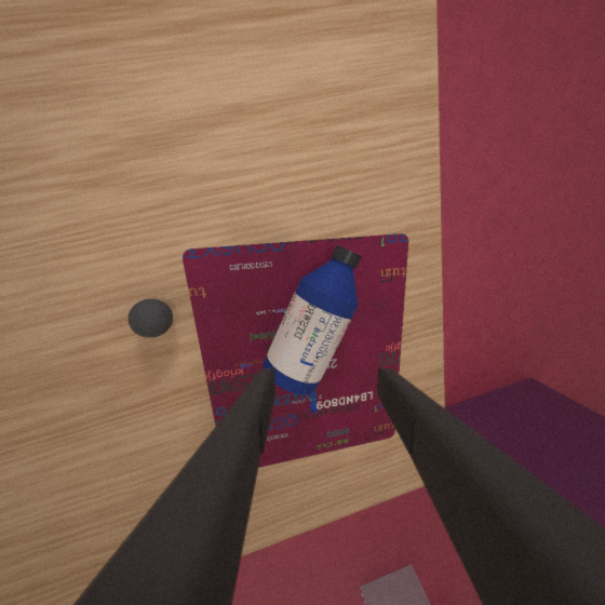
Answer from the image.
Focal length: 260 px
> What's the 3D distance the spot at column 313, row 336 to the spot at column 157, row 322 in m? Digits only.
0.152
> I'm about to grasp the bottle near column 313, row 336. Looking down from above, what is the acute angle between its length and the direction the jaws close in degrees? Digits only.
65
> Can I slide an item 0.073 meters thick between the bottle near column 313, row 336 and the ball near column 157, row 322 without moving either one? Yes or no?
yes
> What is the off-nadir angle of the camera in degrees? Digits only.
21
